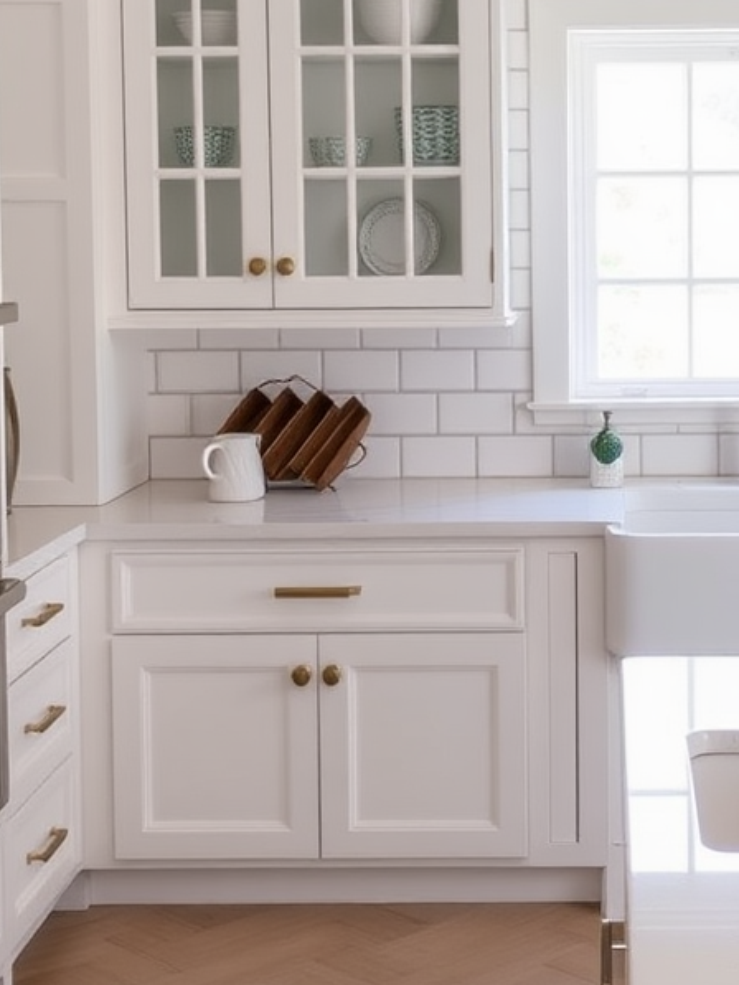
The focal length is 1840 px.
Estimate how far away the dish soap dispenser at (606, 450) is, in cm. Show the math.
Edges: (606, 411), (606, 488)
Physical span ≈ 18.6 cm
Span in pixels = 488 - 411 = 77 px
Depth = focal length × physical span / span in pixels = 1840 × 18.6 / 77 = 444.5 cm
